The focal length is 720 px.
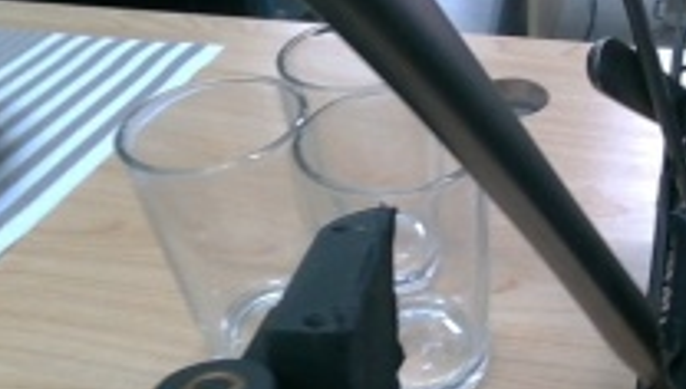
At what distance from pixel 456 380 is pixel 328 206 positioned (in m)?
0.097

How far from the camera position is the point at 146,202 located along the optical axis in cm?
24.6

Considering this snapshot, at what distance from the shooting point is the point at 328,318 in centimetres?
7.5

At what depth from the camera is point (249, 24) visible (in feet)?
1.910

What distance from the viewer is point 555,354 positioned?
0.283 m

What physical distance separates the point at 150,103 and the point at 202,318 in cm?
8.0

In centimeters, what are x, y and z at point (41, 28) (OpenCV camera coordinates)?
(-23.5, -13.2, 62.8)

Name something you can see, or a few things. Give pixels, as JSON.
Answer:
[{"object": "slanting metal utensil handle", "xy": [423, 31]}]

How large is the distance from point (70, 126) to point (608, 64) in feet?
1.321

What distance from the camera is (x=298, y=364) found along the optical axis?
0.241ft

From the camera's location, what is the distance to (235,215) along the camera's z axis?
240 millimetres

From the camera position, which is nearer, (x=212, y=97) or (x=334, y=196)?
(x=334, y=196)

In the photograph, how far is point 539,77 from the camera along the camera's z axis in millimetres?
461

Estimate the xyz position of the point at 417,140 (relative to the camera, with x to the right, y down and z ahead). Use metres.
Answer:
(0.028, -0.020, 0.259)

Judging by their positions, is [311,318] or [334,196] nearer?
[311,318]

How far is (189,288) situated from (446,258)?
0.318 feet

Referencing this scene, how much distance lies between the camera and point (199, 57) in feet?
1.792

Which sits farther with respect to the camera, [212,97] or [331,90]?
[212,97]
